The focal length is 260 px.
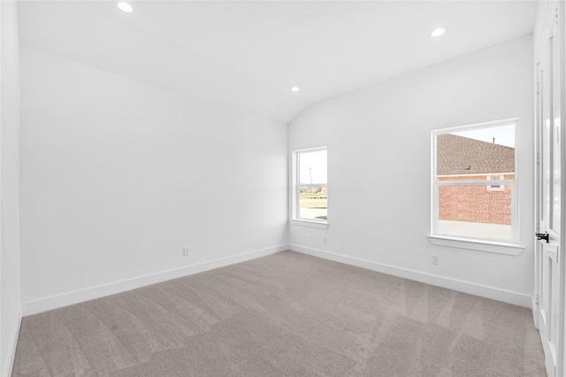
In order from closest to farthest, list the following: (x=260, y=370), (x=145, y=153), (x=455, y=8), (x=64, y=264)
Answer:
1. (x=260, y=370)
2. (x=455, y=8)
3. (x=64, y=264)
4. (x=145, y=153)

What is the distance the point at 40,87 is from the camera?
268 centimetres

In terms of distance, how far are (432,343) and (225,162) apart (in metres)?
3.53

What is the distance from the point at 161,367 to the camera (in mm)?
1834

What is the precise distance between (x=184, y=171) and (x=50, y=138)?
1496 mm

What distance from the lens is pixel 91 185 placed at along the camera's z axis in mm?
2986

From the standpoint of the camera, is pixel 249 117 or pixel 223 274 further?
pixel 249 117

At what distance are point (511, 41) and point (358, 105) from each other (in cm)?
186

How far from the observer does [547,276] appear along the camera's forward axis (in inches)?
74.7

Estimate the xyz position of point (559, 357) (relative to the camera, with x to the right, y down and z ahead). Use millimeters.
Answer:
(1501, 920, 1410)

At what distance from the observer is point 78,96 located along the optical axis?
114 inches

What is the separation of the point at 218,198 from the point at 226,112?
1.44 meters

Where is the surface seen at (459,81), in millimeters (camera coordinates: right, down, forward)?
(2132, -1288, 3137)

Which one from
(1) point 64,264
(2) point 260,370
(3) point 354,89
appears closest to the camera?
(2) point 260,370

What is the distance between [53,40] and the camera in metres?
2.59

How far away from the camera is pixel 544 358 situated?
1.88 m

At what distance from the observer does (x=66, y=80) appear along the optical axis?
2828mm

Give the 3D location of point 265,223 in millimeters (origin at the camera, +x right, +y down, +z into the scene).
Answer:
(-327, 663, 4926)

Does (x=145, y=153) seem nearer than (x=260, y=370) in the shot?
No

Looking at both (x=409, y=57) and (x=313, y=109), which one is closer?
(x=409, y=57)

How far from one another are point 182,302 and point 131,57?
2.84 metres

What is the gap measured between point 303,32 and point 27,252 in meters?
3.56

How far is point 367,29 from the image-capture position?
262cm
